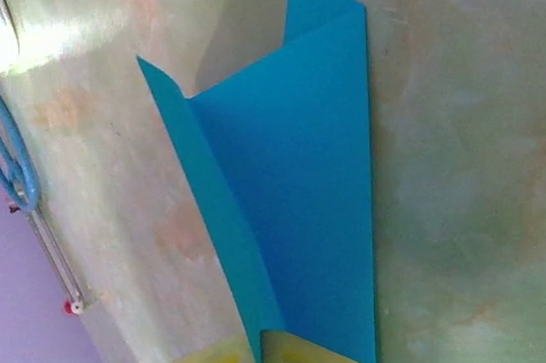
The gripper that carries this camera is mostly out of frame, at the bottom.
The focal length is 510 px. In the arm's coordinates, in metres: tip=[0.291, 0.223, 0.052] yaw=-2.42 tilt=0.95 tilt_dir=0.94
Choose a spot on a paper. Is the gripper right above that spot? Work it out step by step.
Paper: at (272, 144)
Where the gripper would land: (405, 259)
Offset right in the picture ≈ -0.030 m
Offset up in the picture ≈ 0.020 m
Picture right, in the arm's axes = (cos(yaw), sin(yaw)) = (cos(-2.42), sin(-2.42)) = (-0.751, -0.661)
Picture up, in the arm's axes = (-sin(yaw), cos(yaw)) = (0.661, -0.751)
Move = offset right × picture right + offset up × picture up = -0.030 × (-0.751, -0.661) + 0.020 × (0.661, -0.751) = (0.036, 0.005) m
Target = tip + move = (0.291, 0.223) + (0.036, 0.005) = (0.327, 0.228) m
Distance to move = √(0.036² + 0.005²) = 0.036 m
Lined up (within 0.02 m)? 0.036 ≥ 0.02, so no
